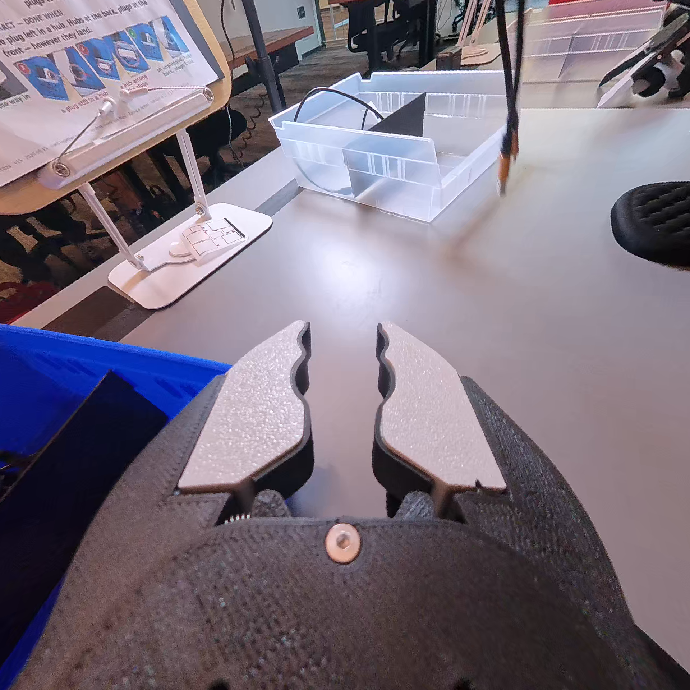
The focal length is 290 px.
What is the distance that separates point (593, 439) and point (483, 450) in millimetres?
196

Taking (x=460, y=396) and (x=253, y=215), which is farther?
(x=253, y=215)

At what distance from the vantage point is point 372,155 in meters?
0.360

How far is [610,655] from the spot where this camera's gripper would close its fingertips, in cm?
12.2

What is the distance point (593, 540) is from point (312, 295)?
1.028 ft

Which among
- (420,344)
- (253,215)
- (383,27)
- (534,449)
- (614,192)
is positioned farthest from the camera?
(383,27)

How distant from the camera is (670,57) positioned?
0.503 meters

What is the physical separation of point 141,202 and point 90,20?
1748 mm

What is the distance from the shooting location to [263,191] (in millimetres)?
528

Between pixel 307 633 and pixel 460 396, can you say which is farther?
pixel 460 396

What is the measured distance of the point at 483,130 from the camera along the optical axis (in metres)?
0.435

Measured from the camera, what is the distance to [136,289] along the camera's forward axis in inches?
15.85

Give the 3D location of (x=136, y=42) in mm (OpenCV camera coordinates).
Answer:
(-215, -312, 299)

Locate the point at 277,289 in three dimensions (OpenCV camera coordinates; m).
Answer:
(-0.083, -0.069, 0.358)

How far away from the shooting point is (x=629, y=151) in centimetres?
40.2

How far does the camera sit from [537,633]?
0.041 meters

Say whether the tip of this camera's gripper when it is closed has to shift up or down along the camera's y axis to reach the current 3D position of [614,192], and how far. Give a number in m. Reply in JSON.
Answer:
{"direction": "up", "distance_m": 0.178}

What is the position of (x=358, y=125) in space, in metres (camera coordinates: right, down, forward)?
(0.026, -0.417, 0.550)

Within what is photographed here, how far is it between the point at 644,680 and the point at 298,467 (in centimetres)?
6.4

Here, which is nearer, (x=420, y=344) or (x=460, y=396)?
(x=460, y=396)

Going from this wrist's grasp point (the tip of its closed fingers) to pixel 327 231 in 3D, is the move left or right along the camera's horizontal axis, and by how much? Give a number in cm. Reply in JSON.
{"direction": "left", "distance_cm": 2.5}

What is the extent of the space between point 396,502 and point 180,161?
5.835 feet

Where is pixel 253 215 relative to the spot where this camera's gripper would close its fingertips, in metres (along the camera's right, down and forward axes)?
(-0.148, -0.201, 0.327)

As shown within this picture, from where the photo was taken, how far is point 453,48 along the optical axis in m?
0.813

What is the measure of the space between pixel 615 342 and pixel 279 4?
6.604m

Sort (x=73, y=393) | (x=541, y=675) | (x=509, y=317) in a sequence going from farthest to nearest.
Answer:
(x=73, y=393)
(x=509, y=317)
(x=541, y=675)

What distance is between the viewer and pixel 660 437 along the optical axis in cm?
19.6
